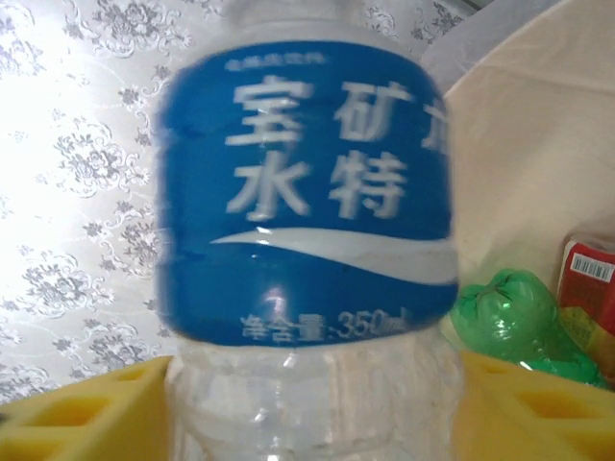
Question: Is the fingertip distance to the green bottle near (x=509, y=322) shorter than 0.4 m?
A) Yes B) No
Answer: A

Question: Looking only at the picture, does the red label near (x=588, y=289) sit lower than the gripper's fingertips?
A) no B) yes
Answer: A

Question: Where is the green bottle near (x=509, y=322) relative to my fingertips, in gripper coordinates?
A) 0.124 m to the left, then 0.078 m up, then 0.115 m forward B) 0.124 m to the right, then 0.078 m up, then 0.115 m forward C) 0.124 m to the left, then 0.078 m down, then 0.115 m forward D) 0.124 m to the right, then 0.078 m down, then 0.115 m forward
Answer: D

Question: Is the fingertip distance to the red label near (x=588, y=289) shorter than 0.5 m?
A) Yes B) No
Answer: A

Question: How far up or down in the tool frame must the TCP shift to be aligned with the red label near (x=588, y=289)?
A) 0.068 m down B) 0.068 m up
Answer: A

